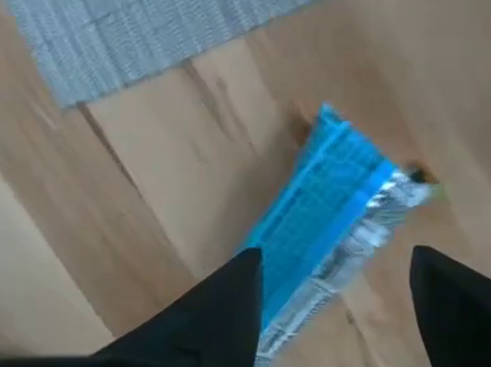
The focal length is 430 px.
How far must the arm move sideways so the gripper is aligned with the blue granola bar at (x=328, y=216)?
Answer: left by 2 mm
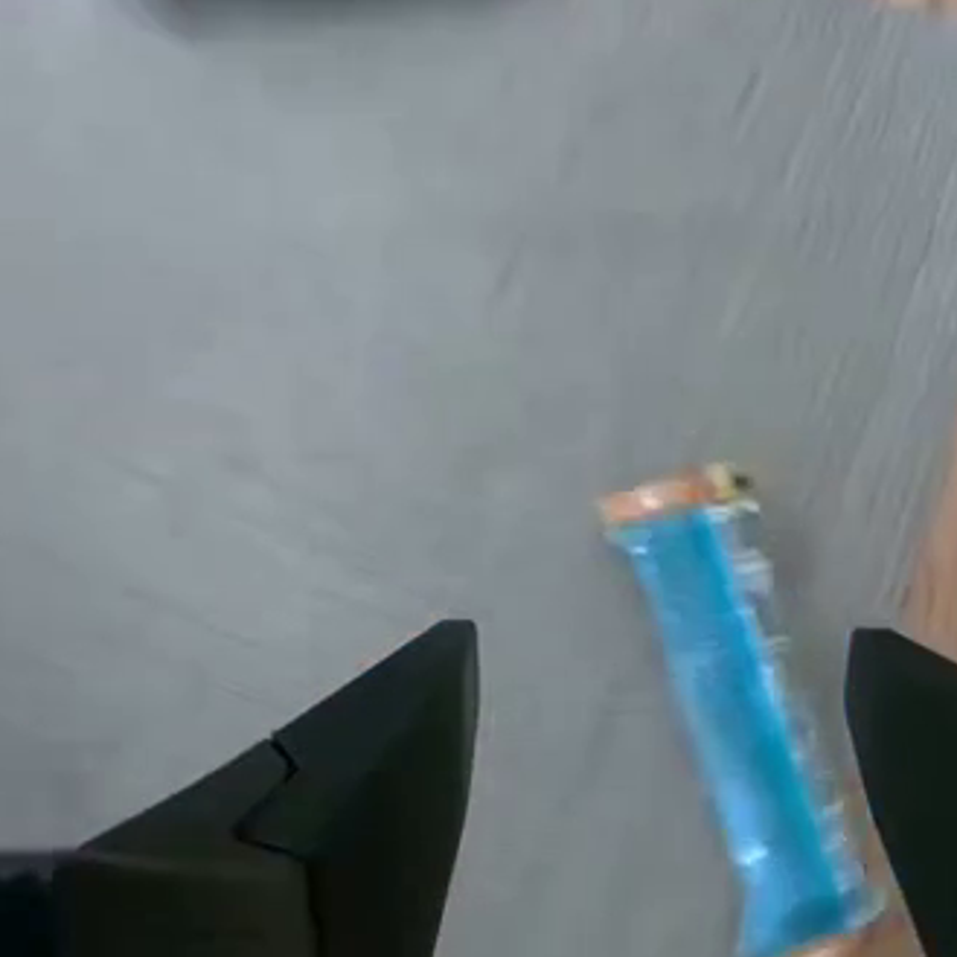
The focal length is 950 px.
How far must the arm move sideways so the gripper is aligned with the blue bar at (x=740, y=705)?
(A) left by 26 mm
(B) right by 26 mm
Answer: B
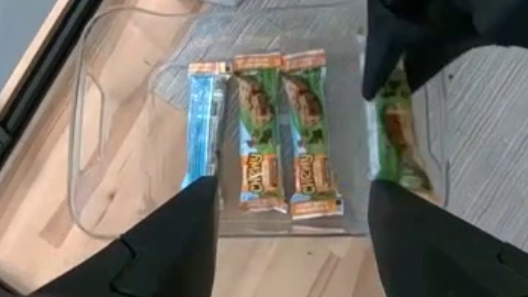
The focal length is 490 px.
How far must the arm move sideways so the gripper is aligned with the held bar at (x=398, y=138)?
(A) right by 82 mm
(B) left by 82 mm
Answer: A
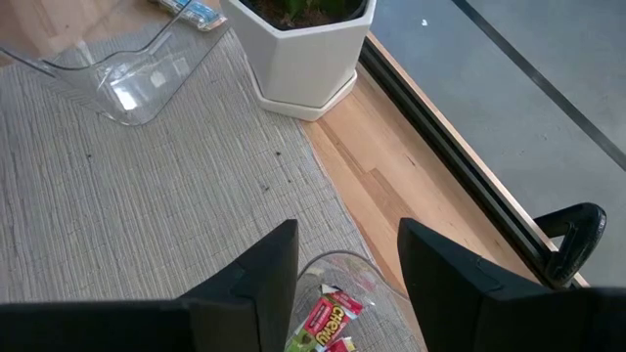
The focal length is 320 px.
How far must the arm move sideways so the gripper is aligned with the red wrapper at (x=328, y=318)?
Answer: left by 3 mm
